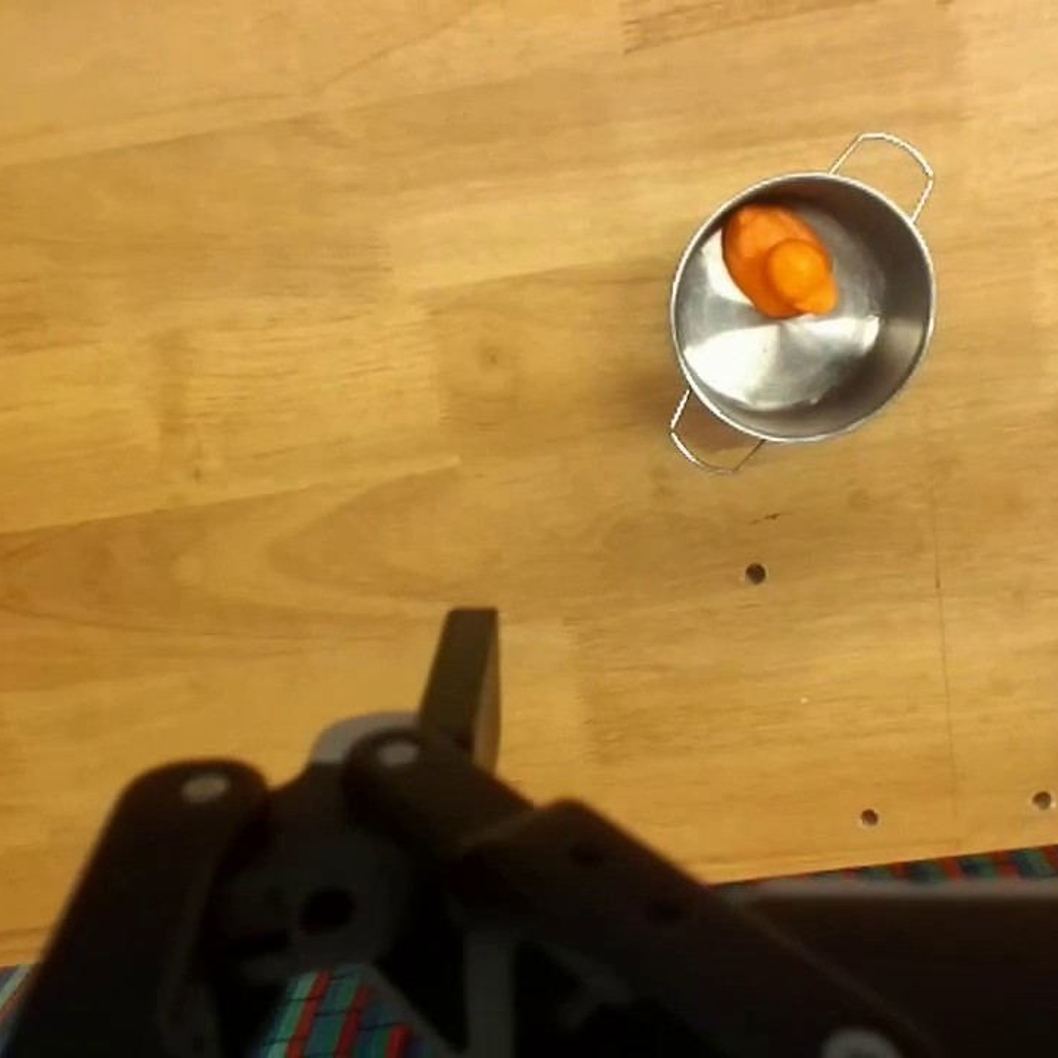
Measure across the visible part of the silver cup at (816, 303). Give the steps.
Physical size ≈ 10.7 cm
Edges: (669, 305), (933, 302)
Size in the image = sqrt((933 - 669)^2 + (305 - 302)^2) = 264 px
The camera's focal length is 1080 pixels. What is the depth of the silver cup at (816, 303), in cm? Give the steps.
Depth = focal length * physical size / size in the image = 1080 * 10.7 / 264 = 43.8 cm
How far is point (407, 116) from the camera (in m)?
0.442
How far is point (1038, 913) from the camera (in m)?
0.094
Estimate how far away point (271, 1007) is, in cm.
11.3
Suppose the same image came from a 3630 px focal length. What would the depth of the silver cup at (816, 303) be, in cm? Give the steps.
Depth = focal length * physical size / size in the image = 3630 * 10.7 / 264 = 147.1 cm
